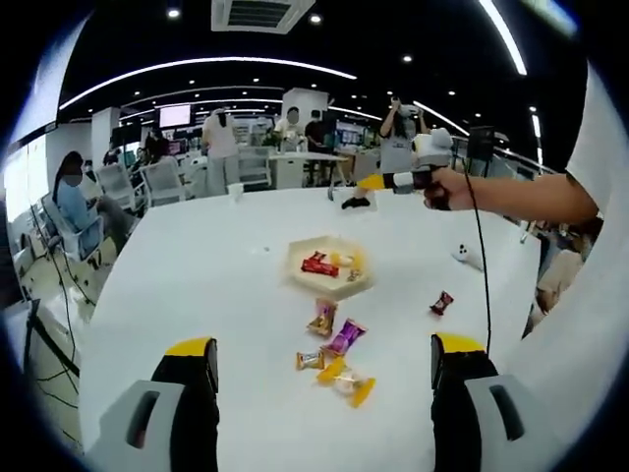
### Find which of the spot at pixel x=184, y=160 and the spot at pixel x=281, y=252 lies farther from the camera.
The spot at pixel x=184, y=160.

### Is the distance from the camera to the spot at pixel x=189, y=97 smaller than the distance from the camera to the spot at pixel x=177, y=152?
No.

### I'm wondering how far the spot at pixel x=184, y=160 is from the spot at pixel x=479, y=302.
2.99 m.

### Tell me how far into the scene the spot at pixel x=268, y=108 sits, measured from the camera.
5.11 m.

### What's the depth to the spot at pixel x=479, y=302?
0.40 m.

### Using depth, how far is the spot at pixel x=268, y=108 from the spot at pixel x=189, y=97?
2.51 m.

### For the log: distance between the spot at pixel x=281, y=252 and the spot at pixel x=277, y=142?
2.93 m.

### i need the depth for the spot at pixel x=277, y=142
2.95 m.

